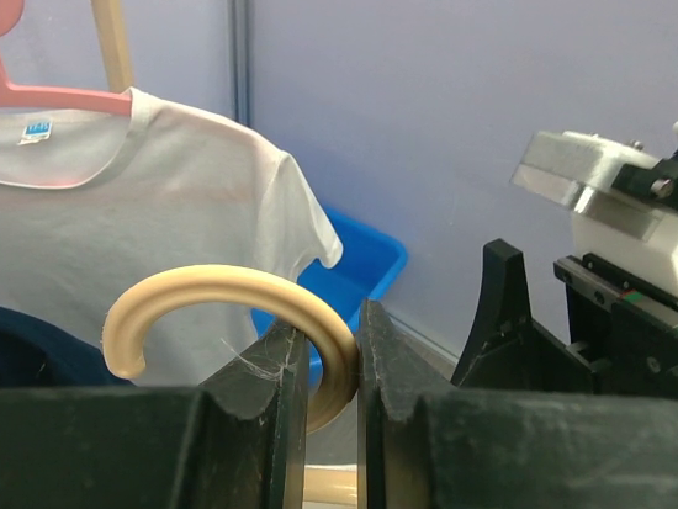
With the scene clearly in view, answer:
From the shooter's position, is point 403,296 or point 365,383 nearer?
point 365,383

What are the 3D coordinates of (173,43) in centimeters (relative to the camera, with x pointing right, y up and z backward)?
(-25.2, 32.0, -72.7)

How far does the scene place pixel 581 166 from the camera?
15.9 cm

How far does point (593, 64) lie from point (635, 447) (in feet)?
2.052

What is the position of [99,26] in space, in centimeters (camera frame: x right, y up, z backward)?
(-21.4, 20.3, -42.5)

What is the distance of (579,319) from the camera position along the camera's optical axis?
222mm

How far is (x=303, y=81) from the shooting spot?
0.800m

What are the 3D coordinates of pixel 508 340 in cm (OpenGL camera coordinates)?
(8.4, -4.3, -24.0)

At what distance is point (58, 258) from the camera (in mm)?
485

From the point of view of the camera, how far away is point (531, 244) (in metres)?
0.703

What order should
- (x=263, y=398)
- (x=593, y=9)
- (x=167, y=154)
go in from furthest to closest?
(x=593, y=9)
(x=167, y=154)
(x=263, y=398)

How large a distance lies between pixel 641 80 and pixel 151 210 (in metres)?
0.538

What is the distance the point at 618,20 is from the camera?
514 millimetres

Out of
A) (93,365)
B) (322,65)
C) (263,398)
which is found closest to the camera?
(263,398)

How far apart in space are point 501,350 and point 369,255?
2.090 feet

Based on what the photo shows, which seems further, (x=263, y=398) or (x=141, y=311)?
(x=141, y=311)

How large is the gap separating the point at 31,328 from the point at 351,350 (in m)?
0.300

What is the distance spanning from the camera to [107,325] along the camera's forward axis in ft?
0.362

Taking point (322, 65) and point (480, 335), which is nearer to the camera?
point (480, 335)

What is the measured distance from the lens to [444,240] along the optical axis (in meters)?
0.793

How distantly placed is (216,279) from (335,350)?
0.032 metres

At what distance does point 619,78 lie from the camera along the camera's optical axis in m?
0.538

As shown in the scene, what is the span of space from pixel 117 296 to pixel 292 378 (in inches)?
19.96
